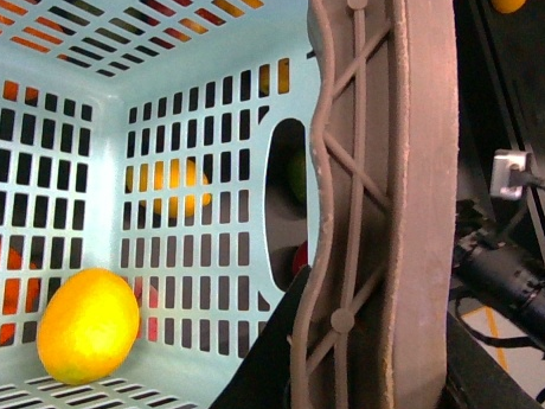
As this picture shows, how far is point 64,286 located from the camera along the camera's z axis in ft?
1.04

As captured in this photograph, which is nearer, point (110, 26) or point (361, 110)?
point (361, 110)

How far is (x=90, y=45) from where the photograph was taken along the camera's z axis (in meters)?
0.29

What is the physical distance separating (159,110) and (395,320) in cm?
32.7

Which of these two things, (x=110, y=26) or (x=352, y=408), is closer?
(x=352, y=408)

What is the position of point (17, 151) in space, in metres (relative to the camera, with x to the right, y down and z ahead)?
(-0.168, -0.036, 0.324)

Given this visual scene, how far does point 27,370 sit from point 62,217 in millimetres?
101

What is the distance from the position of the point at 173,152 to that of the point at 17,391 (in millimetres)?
171

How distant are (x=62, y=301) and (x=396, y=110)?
294mm

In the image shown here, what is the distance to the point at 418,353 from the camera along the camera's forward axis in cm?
6.7

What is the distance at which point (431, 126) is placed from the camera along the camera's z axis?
0.235 ft

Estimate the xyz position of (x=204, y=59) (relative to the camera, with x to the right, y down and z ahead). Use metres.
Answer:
(-0.046, -0.098, 0.321)

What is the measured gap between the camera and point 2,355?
314mm

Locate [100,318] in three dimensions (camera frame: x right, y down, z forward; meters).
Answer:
(-0.108, 0.071, 0.310)

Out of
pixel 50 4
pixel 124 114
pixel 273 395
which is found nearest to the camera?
pixel 273 395

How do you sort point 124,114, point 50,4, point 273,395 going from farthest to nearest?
point 124,114
point 50,4
point 273,395

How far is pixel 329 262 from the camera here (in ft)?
0.23

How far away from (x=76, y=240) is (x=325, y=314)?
1.057 feet

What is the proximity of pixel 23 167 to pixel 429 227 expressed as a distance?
0.32 meters

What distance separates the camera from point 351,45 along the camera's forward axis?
7.6 centimetres

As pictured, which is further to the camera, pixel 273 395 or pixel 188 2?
pixel 188 2

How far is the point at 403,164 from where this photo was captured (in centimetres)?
7.0

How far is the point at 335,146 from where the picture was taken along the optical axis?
2.83 inches
